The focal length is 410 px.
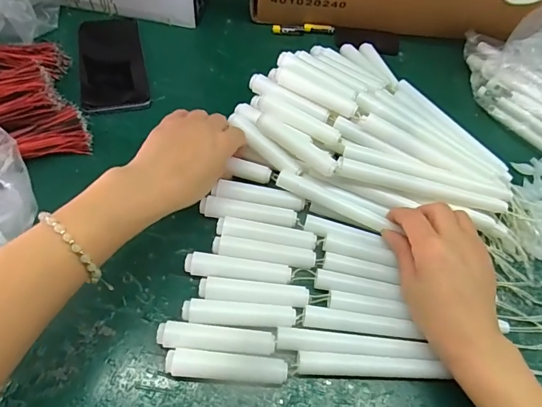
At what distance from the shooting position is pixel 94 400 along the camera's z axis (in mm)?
300

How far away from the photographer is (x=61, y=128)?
40.7 cm

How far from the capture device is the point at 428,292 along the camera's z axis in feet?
1.024

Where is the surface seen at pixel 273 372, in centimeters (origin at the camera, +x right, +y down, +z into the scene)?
(0.2, 12.5, 30.5)

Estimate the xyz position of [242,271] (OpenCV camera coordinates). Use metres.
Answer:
(-0.024, 0.057, 0.349)

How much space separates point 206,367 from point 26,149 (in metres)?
0.264

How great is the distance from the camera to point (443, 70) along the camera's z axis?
531 millimetres

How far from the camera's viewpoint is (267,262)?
356mm

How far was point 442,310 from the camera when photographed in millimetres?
305

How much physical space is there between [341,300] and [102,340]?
19.4 centimetres

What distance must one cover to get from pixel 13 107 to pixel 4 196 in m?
0.171

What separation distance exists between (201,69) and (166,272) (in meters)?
0.261

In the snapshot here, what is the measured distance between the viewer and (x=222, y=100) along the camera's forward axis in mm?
481

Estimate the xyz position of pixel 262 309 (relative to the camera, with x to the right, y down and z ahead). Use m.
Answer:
(-0.007, 0.085, 0.331)

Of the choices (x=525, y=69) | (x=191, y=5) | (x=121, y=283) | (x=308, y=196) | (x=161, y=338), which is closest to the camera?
(x=161, y=338)

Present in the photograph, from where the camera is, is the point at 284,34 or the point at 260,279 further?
the point at 284,34

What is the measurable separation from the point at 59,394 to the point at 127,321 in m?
0.066

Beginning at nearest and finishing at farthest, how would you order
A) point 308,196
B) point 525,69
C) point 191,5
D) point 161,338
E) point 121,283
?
point 161,338 < point 121,283 < point 308,196 < point 525,69 < point 191,5

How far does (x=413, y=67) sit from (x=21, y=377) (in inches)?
20.80

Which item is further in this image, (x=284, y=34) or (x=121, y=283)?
(x=284, y=34)

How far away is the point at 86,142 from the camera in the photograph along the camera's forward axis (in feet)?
1.365

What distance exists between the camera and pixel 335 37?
0.547 meters

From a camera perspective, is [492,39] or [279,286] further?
[492,39]
